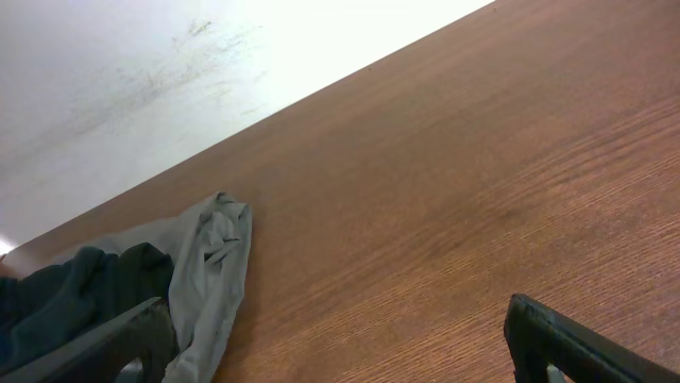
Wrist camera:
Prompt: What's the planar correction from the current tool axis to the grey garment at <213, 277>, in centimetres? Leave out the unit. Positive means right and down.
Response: [-11.5, 13.1]

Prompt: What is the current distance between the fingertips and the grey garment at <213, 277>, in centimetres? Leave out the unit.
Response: 24.5

